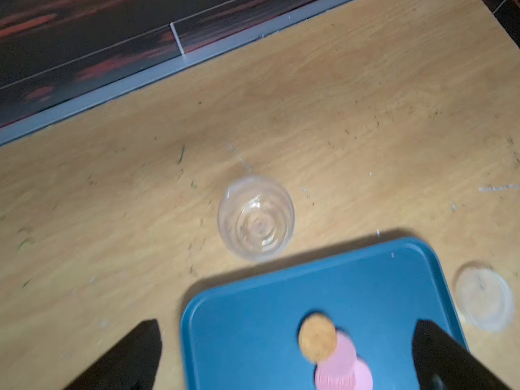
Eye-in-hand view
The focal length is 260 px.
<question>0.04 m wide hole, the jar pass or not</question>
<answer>No</answer>
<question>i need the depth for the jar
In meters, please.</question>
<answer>Around 0.325 m</answer>
